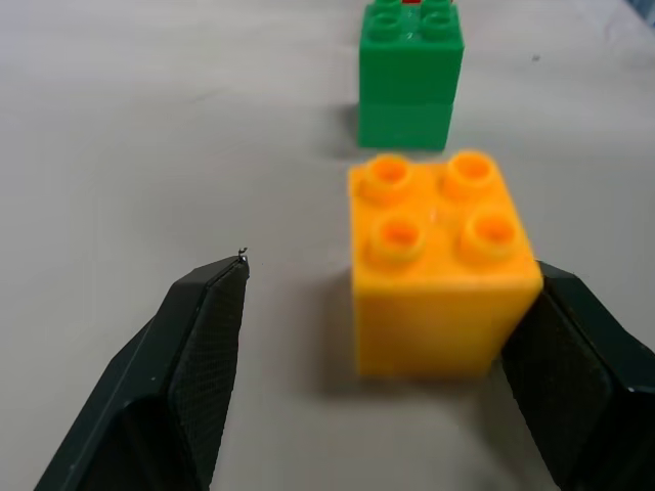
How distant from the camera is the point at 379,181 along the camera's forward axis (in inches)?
3.19

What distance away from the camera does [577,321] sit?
0.066 metres

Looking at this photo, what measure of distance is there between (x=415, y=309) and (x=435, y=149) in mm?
89

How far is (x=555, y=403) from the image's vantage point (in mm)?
69

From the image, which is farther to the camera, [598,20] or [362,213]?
[598,20]

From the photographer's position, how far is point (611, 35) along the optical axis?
19.5cm

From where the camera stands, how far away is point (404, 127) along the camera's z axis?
138mm

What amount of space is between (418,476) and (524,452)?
22 mm

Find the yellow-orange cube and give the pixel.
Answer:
[440,261]

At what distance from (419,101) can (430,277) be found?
83mm

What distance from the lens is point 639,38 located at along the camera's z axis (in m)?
0.196

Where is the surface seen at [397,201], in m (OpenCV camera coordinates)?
(0.014, -0.009, 0.080)

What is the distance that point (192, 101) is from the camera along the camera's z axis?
0.172 m

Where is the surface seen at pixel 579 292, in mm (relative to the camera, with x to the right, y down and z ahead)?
(45, 8, 71)

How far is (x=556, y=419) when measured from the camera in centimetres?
6.9

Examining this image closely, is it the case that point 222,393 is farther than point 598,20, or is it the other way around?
point 598,20
